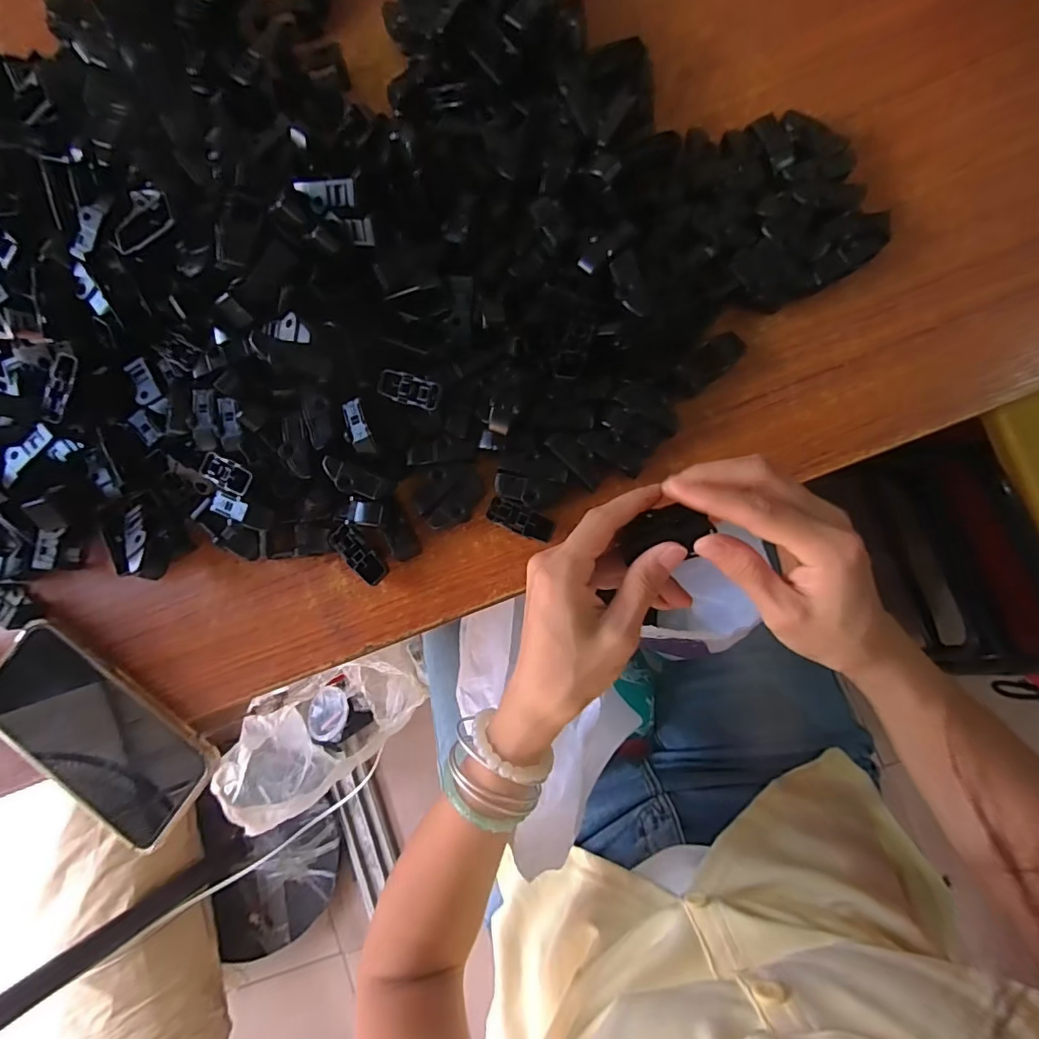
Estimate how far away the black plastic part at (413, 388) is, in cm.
32.9
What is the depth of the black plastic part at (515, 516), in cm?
32.9
